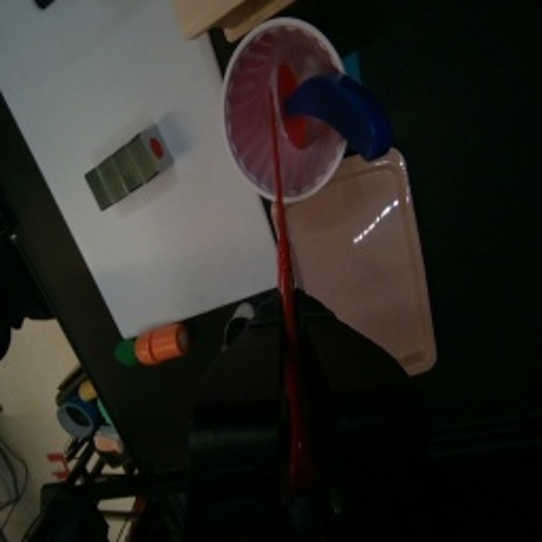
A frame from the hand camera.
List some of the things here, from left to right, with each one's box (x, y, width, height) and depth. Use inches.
- white board: [0, 0, 275, 337]; 15.4 in
- blue tape roll: [57, 396, 45, 42]; 34.9 in
- pink plastic cup: [222, 17, 125, 186]; 10.8 in
- blue plastic object: [284, 74, 108, 87]; 8.5 in
- beige plastic tray: [286, 148, 150, 227]; 15.2 in
- blue plastic object: [341, 51, 21, 34]; 12.9 in

